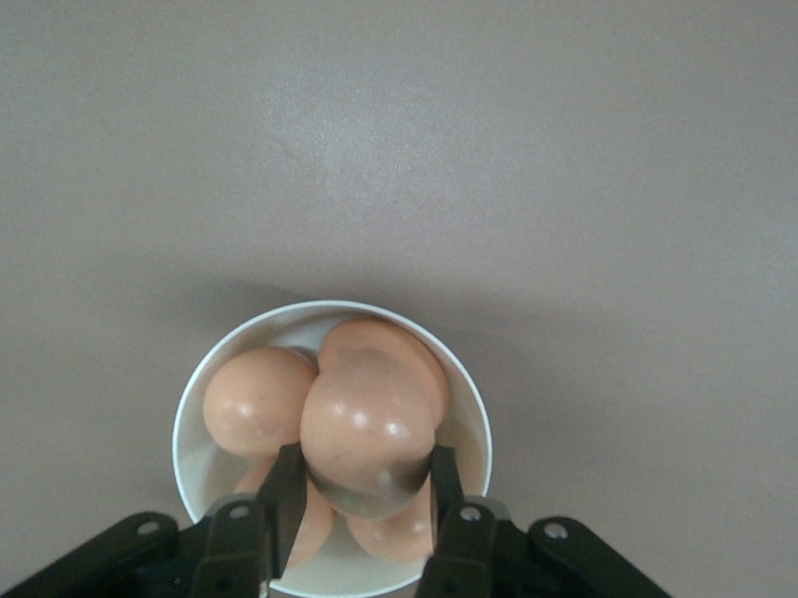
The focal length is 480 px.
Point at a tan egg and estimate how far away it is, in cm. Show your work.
Pixel: (256, 393)
Endpoints: (241, 454), (271, 346)
Span in the image = √((271 − 241)² + (454 − 346)²) = 112 px
Physical span ≈ 4.1 cm
Distance from the camera = focal length × physical span ÷ span in the image = 480 × 4.1 ÷ 112 = 17.6 cm
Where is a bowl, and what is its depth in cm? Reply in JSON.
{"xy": [342, 569], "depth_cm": 19.2}
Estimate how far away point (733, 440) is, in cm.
22.8
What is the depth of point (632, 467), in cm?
23.0
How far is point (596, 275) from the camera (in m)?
0.217
